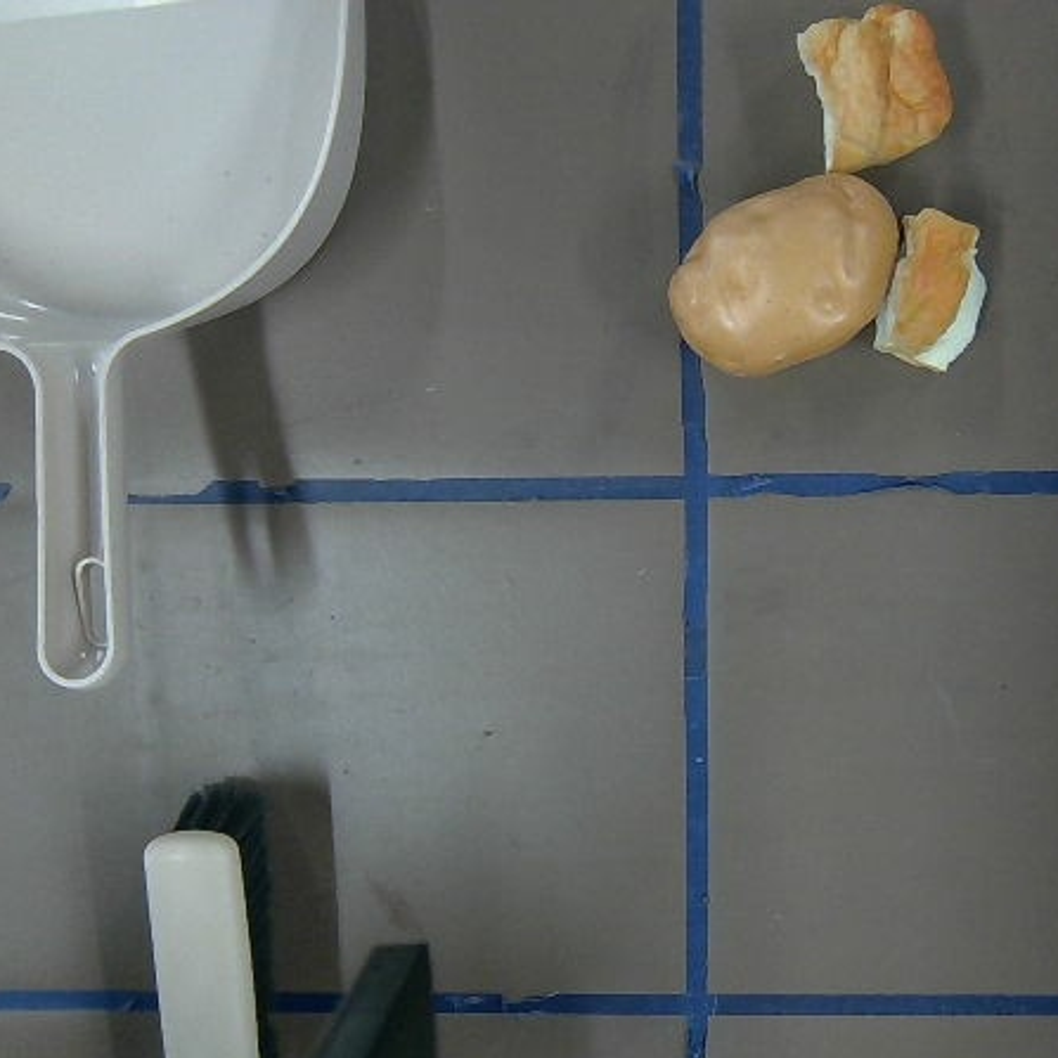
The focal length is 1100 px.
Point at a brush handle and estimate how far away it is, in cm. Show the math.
Pixel: (195, 893)
Opposite edges: (158, 974), (250, 965)
Apparent span = sqrt((250 - 158)^2 + (974 - 965)^2) = 92 px
Real span ≈ 3.7 cm
Distance from the camera = focal length * real span / apparent span = 1100 * 3.7 / 92 = 44.2 cm
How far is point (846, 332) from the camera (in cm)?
42.5
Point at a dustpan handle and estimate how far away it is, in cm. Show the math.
Pixel: (81, 479)
Opposite edges: (72, 345), (86, 688)
Apparent span = sqrt((86 - 72)^2 + (688 - 345)^2) = 343 px
Real span ≈ 12.8 cm
Distance from the camera = focal length * real span / apparent span = 1100 * 12.8 / 343 = 41.0 cm
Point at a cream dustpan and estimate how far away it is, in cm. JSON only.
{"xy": [133, 164], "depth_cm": 46.2}
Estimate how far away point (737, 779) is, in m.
0.493
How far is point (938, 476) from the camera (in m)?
0.473
